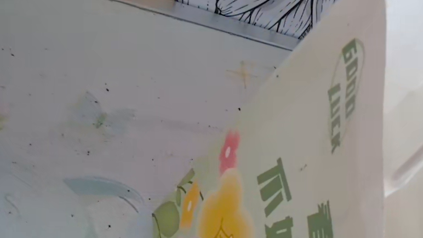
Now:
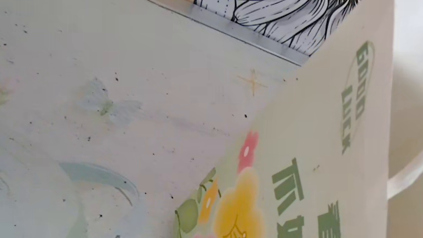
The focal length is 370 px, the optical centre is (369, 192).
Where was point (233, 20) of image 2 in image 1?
[217, 12]
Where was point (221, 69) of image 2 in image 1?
[209, 65]
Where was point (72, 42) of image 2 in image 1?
[59, 58]
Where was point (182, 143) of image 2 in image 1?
[179, 145]
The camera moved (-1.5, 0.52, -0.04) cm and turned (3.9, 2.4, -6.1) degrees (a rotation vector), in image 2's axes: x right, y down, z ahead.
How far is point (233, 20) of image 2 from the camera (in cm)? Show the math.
Same point in image 1: (217, 12)
Lens distortion: small, but non-square pixels can throw off triangulation
Depth ≈ 46.1 cm
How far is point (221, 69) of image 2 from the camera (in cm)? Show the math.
Same point in image 1: (209, 65)
Lens distortion: small, but non-square pixels can throw off triangulation
Depth ≈ 40.2 cm
